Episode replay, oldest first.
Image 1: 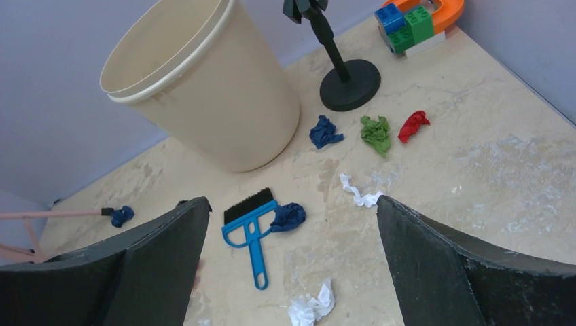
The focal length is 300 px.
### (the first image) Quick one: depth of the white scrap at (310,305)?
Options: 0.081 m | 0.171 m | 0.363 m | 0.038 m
0.363 m

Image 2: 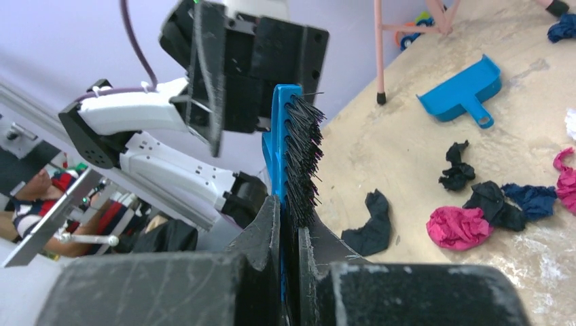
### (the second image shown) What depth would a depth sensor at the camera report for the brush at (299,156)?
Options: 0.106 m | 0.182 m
0.106 m

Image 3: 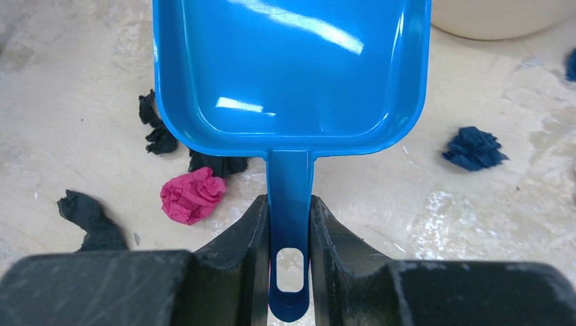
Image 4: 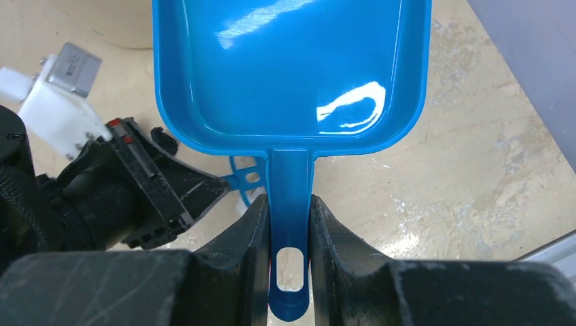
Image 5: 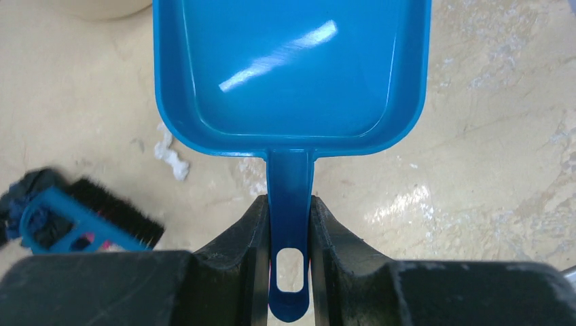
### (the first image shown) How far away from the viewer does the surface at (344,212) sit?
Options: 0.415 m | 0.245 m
0.415 m

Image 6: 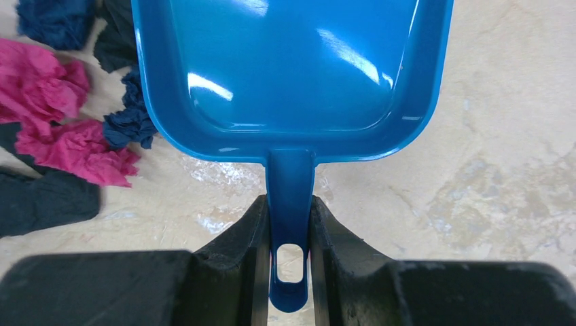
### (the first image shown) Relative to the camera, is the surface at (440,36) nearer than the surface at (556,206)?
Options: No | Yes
No

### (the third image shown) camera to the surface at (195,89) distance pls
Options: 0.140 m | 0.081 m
0.140 m

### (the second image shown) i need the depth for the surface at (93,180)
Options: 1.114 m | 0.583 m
1.114 m

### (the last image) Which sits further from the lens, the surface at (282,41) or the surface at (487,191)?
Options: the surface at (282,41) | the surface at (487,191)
the surface at (487,191)

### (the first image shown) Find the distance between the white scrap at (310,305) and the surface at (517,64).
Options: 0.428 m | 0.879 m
0.428 m

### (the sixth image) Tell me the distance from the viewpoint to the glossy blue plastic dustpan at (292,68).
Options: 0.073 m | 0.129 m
0.129 m

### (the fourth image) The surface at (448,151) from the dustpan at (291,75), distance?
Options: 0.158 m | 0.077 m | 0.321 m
0.321 m

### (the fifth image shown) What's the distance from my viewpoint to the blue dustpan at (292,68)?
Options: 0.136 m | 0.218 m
0.136 m

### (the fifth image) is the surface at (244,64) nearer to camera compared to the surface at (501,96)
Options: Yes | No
Yes

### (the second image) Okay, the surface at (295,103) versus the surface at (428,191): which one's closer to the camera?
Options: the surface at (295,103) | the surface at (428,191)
the surface at (295,103)

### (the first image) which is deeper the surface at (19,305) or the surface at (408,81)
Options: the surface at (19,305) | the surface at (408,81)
the surface at (408,81)

